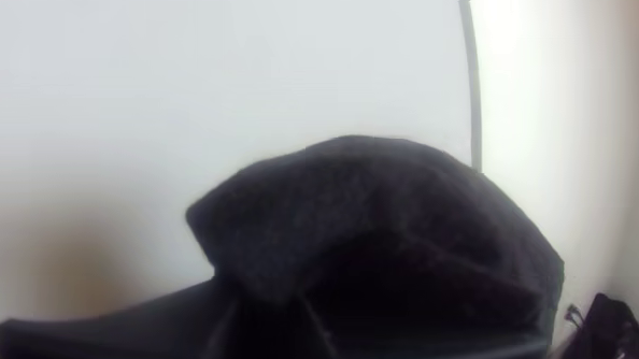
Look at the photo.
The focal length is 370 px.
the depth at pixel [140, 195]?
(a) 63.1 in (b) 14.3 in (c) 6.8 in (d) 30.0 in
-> (b)
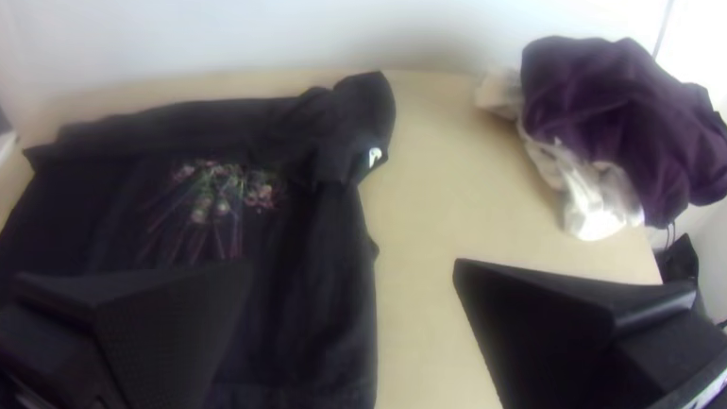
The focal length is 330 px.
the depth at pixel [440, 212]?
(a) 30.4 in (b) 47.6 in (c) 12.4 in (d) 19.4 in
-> (c)
